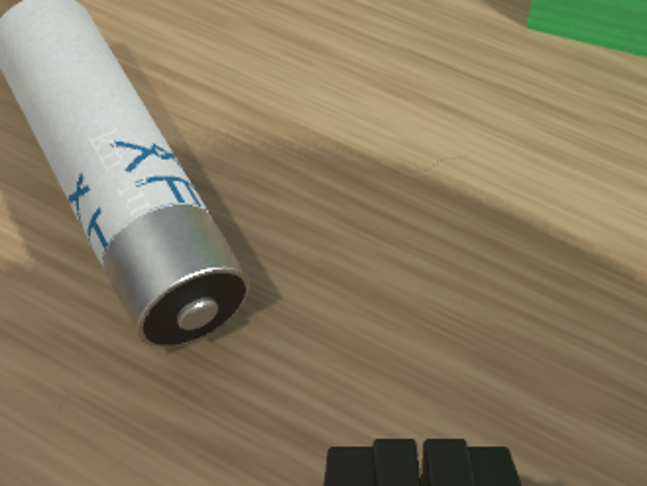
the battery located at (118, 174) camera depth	0.144 m
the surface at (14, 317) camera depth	0.152 m
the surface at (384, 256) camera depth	0.157 m
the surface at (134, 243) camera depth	0.138 m
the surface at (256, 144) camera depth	0.170 m
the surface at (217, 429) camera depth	0.141 m
